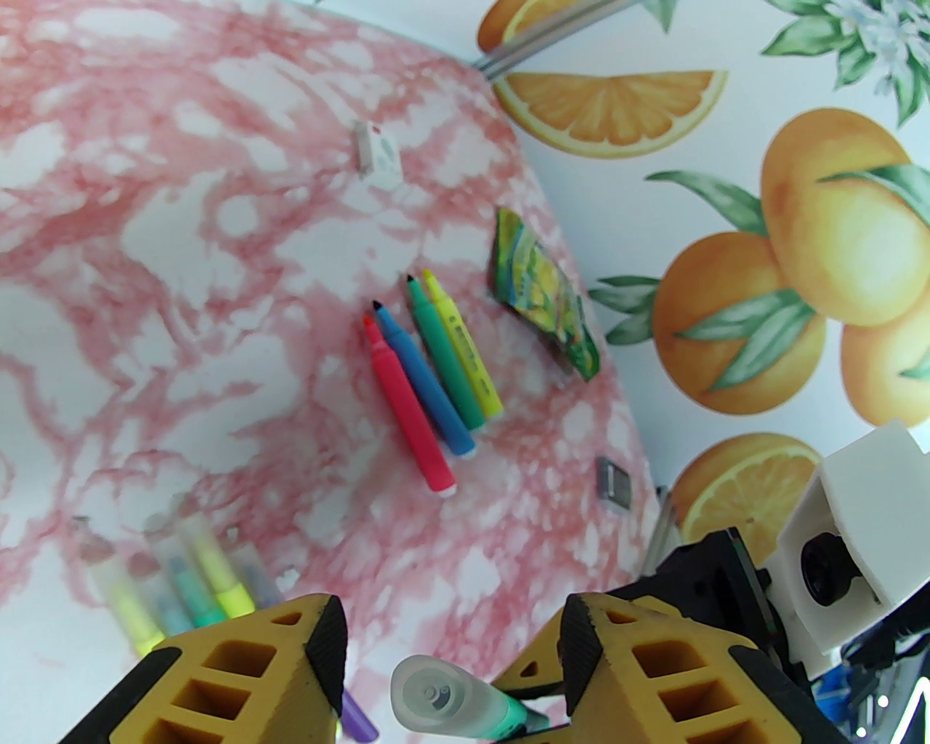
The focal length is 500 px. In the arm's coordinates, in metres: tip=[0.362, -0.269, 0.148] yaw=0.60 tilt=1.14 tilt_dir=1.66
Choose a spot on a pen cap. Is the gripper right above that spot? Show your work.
Pen cap: pixel (434, 696)
Going straight down, the gripper lands at: (195, 579)
Gap right in the image ≈ -0.004 m
Gap up in the image ≈ -0.019 m
Image right, in the arm's axes = (cos(yaw), sin(yaw)) = (cos(0.60), sin(0.60)) = (0.825, 0.565)
Image up, in the arm's axes = (-sin(yaw), cos(yaw)) = (-0.565, 0.825)
Move = gap right × image right + gap up × image up = -0.004 × (0.825, 0.565) + (-0.019) × (-0.565, 0.825) = (0.007, -0.018) m
Goal = tip + move = (0.362, -0.269) + (0.007, -0.018) = (0.369, -0.287) m
Distance to move = √(0.007² + (-0.018)²) = 0.019 m
Lined up (within 0.02 m)? 0.019 < 0.02, so yes
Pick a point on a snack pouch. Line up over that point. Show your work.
Snack pouch: pixel (531, 282)
Going straight down, the gripper lands at: (195, 579)
Gap right in the image ≈ 0.259 m
Gap up in the image ≈ 0.270 m
Image right, in the arm's axes = (cos(yaw), sin(yaw)) = (cos(0.60), sin(0.60)) = (0.825, 0.565)
Image up, in the arm's axes = (-sin(yaw), cos(yaw)) = (-0.565, 0.825)
Move = gap right × image right + gap up × image up = 0.259 × (0.825, 0.565) + 0.270 × (-0.565, 0.825) = (0.061, 0.369) m
Goal = tip + move = (0.362, -0.269) + (0.061, 0.369) = (0.423, 0.100) m
Distance to move = √(0.061² + 0.369²) = 0.374 m
Lined up to begin with (within 0.02 m)? 0.374 ≥ 0.02, so no
